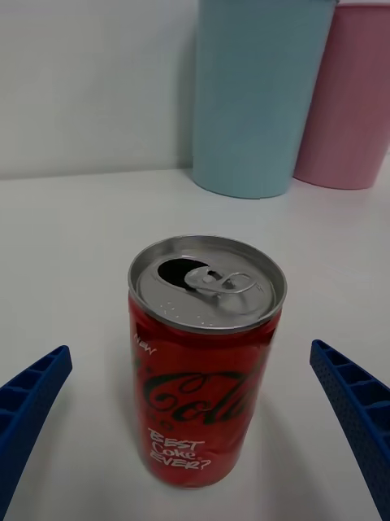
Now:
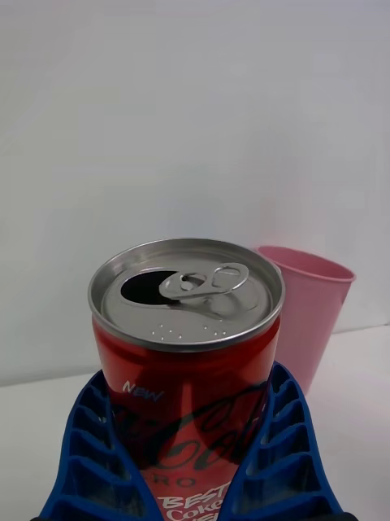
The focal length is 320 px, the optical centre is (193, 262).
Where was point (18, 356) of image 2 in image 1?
[72, 150]
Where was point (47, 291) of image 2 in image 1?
[86, 74]
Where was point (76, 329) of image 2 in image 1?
[122, 122]
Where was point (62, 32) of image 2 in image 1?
out of view
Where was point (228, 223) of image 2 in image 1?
out of view
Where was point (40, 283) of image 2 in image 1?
[77, 64]
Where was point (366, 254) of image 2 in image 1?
out of view
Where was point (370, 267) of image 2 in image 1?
out of view
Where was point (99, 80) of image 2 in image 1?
out of view
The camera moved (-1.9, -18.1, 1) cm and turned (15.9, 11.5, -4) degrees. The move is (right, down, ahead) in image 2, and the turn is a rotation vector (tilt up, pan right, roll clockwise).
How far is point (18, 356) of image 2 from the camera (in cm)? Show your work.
Match in image 1: (72, 150)
Lens distortion: small
Without the rotation = (72, 150) rotated by (-15.9, -11.5, 4) degrees = (7, 227)
Parallax in y = 227 - 356 = -129 px
Pixels from centre = 227 - 262 = -35 px
Depth = (focal length * move down - pixels from centre * move ahead) / parallax = (320 * (-18.1) - (-35) * 1) / (-129) = (-5792 - (-35)) / (-129) = -5757 / (-129) = 44.6 cm
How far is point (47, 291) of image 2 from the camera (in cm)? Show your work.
Match in image 1: (86, 74)
Lens distortion: small
Without the rotation = (86, 74) rotated by (-15.9, -11.5, 4) degrees = (37, 161)
Parallax in y = 161 - 291 = -130 px
Pixels from centre = 161 - 262 = -101 px
Depth = (focal length * move down - pixels from centre * move ahead) / parallax = (320 * (-18.1) - (-101) * 1) / (-130) = (-5792 - (-101)) / (-130) = -5691 / (-130) = 43.8 cm
